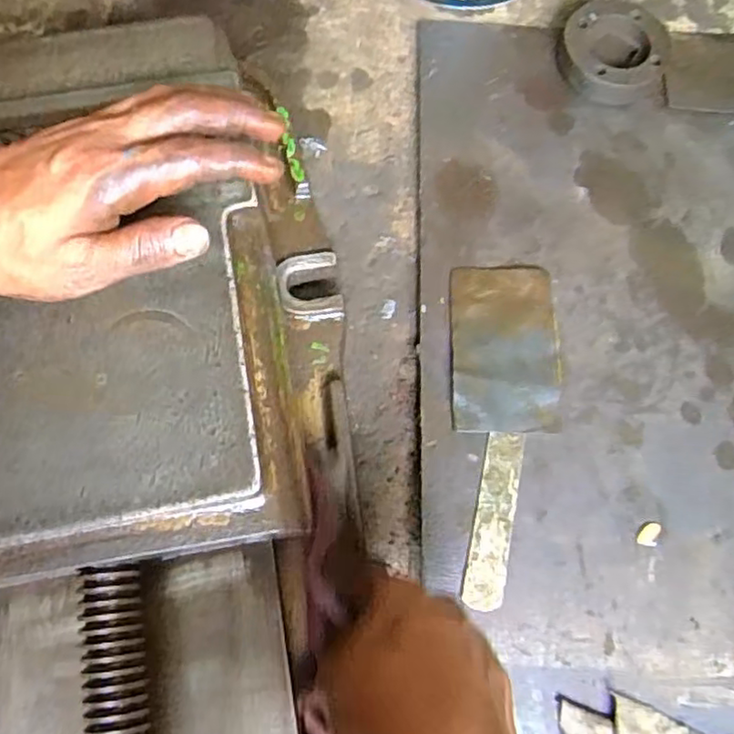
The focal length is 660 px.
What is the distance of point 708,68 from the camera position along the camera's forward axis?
524 millimetres

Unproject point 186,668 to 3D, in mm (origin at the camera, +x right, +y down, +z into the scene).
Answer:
(-89, 149, 326)

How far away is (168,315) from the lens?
0.320 m

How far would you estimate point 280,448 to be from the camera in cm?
32.0

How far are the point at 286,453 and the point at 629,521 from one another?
0.231 m

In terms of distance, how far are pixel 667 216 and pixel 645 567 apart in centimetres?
25.2

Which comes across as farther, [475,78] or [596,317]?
[475,78]

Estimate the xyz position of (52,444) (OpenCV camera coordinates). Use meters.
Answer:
(-0.144, 0.036, 0.302)

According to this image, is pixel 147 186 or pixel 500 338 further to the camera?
pixel 500 338

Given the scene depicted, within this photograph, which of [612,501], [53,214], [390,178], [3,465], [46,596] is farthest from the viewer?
[390,178]

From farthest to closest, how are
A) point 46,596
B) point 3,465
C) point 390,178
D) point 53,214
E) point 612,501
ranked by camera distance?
point 390,178 > point 612,501 > point 46,596 > point 3,465 > point 53,214

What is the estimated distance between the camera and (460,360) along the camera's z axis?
0.435 metres

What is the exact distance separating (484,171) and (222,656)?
362 mm

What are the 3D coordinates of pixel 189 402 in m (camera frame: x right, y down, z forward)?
(-0.083, 0.016, 0.309)

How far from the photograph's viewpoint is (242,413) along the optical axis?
0.306 metres

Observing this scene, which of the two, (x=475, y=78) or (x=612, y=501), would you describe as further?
(x=475, y=78)

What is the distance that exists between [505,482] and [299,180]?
246mm

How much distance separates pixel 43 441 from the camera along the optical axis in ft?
0.993

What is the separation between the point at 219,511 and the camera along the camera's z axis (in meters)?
0.297

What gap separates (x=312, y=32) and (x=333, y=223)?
0.177 m

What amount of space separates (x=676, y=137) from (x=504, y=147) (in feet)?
0.441

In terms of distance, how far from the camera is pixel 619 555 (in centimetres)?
41.1

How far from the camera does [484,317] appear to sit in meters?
0.446
